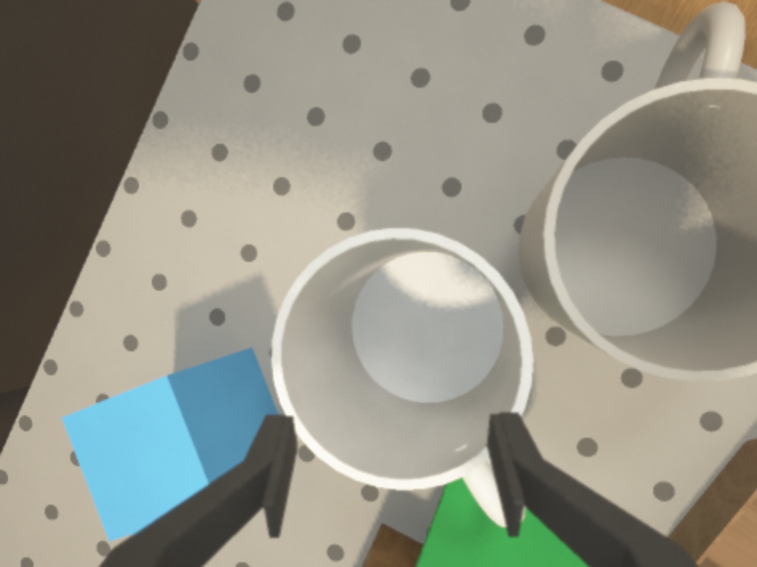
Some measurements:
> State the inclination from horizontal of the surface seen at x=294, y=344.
Approximately 90 deg.
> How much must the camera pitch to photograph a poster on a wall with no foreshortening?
Approximately 79 deg.
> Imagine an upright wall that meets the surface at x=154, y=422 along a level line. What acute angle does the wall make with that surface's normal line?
Approximately 0 deg.
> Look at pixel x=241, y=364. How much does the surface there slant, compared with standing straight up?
Approximately 0 deg.
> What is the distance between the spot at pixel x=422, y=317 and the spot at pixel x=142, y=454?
Approximately 13.5 cm.
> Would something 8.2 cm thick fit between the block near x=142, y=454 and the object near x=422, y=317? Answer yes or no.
No.
